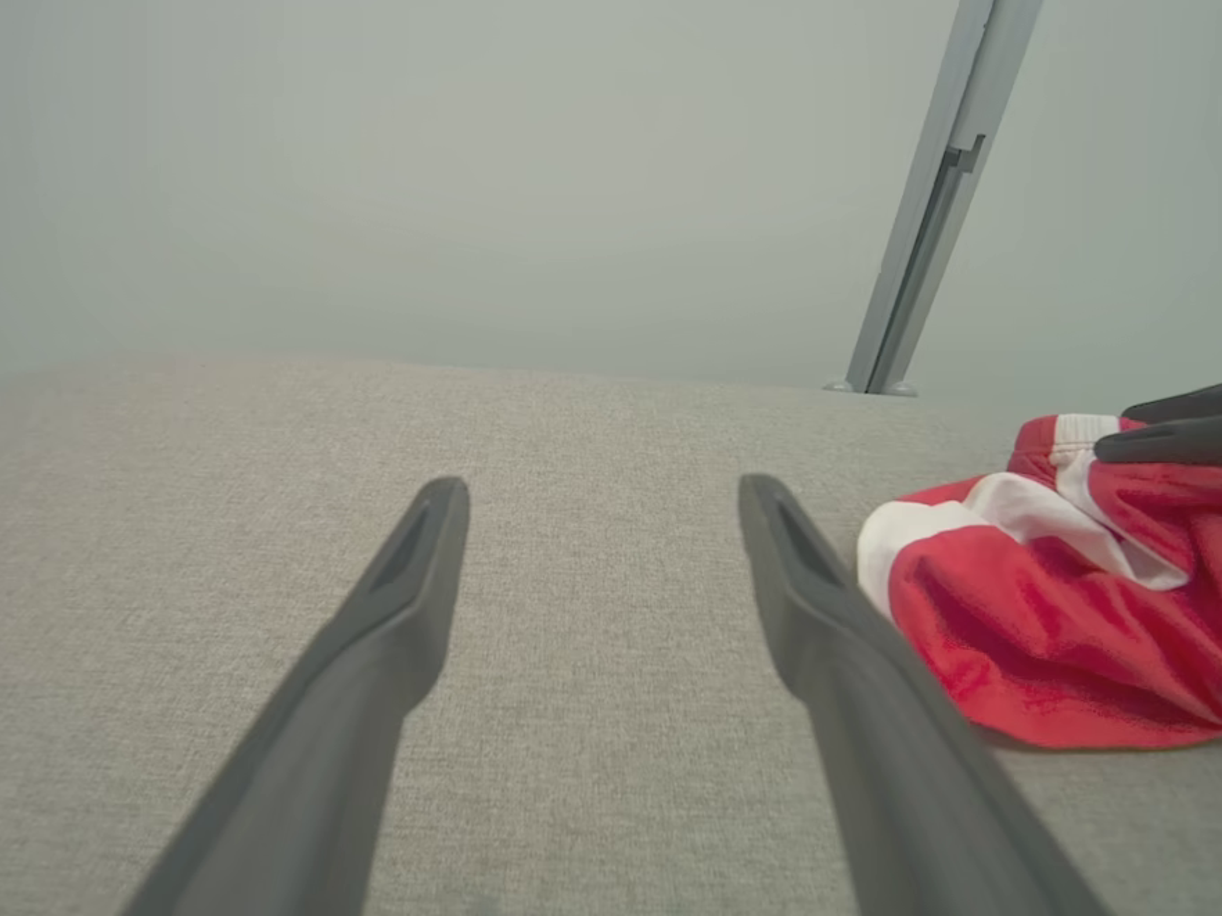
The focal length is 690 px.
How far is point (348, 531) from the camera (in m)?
0.266
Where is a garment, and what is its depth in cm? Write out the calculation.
Pixel: (1129, 602)
Edges: (1174, 746), (1187, 468)
Span in pixels = √((1187 - 1174)² + (746 - 468)²) = 278 px
Real span ≈ 9.2 cm
Depth = focal length · real span / span in pixels = 690 · 9.2 / 278 = 22.8 cm
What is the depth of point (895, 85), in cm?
61.0
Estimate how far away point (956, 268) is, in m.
0.709
